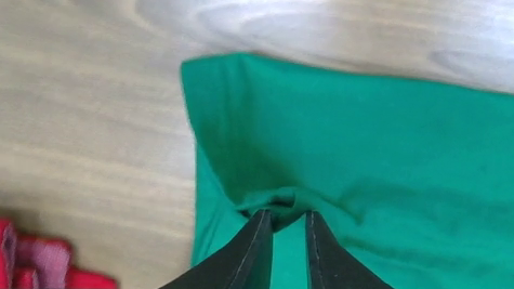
> Which way must the camera pan, right or left, for the green cloth near 460,189 to arrive at the middle of the frame? Return JSON.
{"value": "right"}
> Between saying the green cloth near 460,189 is on the photo's right and saying it is on the photo's left, which is accurate, the first or the second? Return JSON.
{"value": "the first"}
